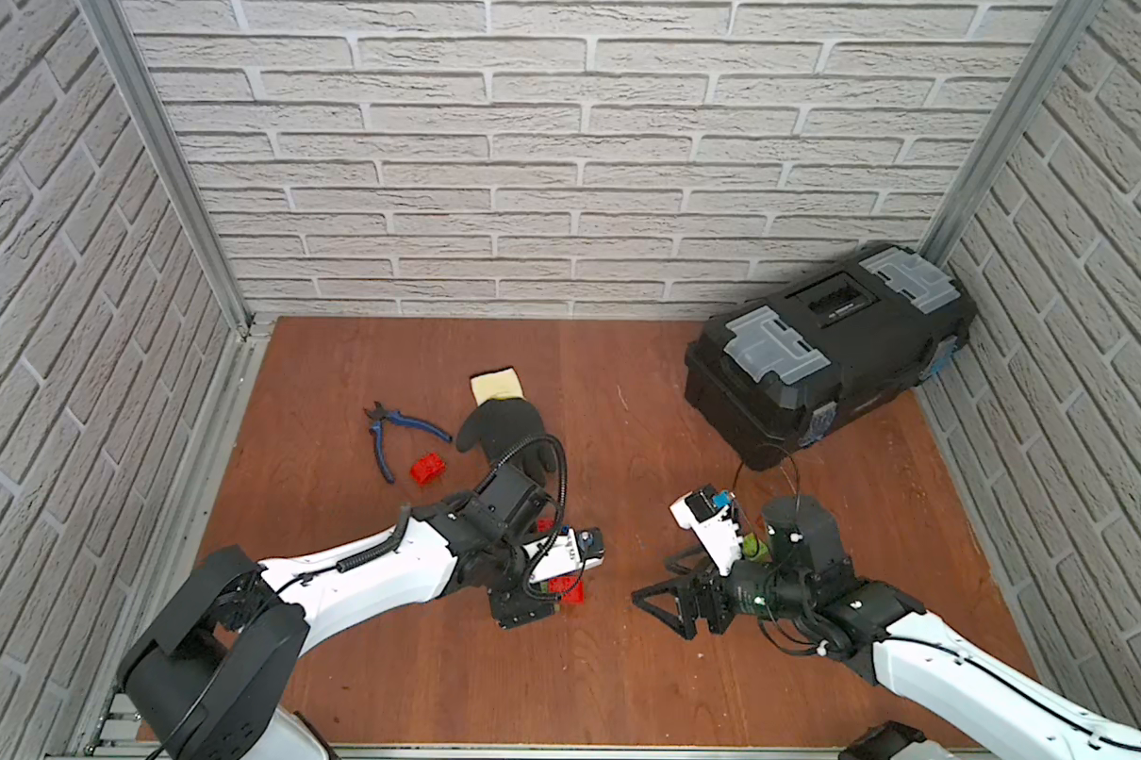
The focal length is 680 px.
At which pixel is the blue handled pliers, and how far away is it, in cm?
(379, 417), 107.5 cm
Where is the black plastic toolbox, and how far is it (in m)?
(777, 371), 0.927 m
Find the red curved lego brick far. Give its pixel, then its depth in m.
(430, 467), 1.018 m
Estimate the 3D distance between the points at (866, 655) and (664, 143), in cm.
73.4
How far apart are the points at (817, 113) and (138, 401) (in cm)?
104.1
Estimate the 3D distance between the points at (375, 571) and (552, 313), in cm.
77.6
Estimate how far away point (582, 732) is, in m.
0.81
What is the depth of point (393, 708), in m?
0.83
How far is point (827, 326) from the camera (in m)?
0.98
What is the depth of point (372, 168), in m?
1.04
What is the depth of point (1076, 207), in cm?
85.4
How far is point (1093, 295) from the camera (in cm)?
82.5
